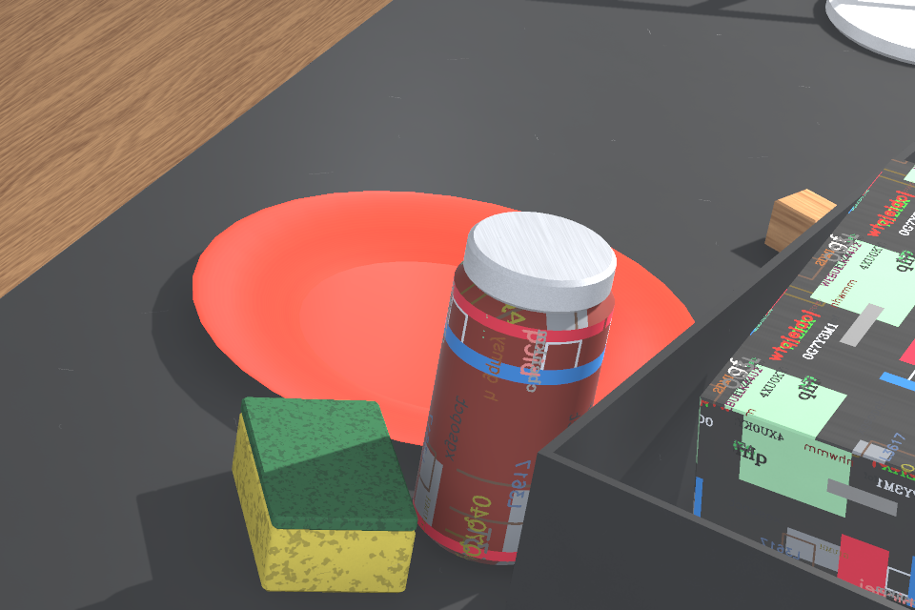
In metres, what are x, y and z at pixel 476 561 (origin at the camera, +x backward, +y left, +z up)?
(-1.250, -0.008, -0.106)

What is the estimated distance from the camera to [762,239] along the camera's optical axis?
5.086 ft

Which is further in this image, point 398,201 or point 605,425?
point 398,201

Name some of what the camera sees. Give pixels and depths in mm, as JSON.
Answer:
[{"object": "jar", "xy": [510, 375], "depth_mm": 1200}]

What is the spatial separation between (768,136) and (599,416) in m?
0.556

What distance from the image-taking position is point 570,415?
3.995ft

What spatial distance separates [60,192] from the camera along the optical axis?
2829 millimetres

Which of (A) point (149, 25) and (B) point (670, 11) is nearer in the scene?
(B) point (670, 11)

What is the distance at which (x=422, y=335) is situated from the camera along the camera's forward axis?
1.400 meters

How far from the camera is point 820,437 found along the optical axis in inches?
43.99

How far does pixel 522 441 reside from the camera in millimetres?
1215

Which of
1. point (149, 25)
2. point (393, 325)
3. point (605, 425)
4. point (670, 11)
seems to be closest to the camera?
point (605, 425)

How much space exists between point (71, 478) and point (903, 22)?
728mm

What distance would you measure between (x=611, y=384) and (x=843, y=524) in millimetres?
260

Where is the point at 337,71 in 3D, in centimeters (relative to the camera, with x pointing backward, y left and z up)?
(-164.4, 6.5, 12.6)

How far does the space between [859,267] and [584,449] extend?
14.7 cm

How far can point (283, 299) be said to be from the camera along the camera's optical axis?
1401 mm

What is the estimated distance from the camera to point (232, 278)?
139.9cm
